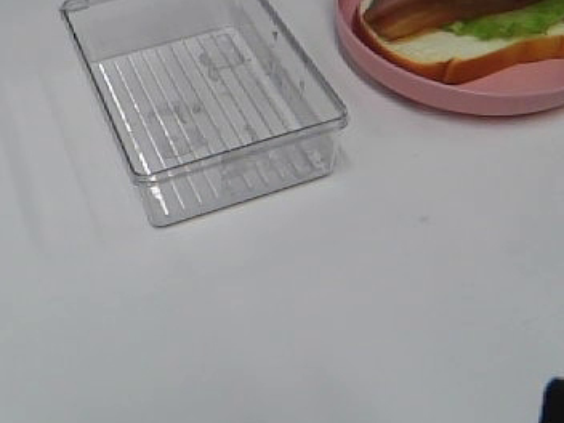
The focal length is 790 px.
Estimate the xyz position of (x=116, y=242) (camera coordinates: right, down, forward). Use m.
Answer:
(-0.099, 0.019, 0.466)

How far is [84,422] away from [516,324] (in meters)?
0.23

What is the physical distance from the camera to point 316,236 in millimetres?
469

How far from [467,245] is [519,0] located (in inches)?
8.28

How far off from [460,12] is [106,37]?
0.25 metres

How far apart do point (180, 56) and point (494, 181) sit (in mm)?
243

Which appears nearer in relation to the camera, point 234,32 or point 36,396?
point 36,396

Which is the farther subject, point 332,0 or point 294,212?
point 332,0

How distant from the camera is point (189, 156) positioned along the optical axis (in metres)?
0.52

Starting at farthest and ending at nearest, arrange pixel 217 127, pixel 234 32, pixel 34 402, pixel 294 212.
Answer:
pixel 234 32 > pixel 217 127 > pixel 294 212 > pixel 34 402

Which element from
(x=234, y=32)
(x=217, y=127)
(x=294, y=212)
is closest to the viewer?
(x=294, y=212)

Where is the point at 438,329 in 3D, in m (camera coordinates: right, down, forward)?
(0.083, 0.063, 0.426)

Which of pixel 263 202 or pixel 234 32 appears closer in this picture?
pixel 263 202

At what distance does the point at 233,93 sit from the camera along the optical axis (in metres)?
0.56

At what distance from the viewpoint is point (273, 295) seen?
17.34 inches

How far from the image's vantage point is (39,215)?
48.0cm

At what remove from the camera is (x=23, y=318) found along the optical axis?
429 millimetres

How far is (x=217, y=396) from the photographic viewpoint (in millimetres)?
397

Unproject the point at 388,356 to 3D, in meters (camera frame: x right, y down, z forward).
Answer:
(0.055, 0.076, 0.415)

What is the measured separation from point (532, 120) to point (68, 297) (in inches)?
12.65

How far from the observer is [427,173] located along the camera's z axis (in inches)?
19.88

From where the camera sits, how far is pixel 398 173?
19.88 inches

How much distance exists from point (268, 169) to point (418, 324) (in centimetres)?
12.9
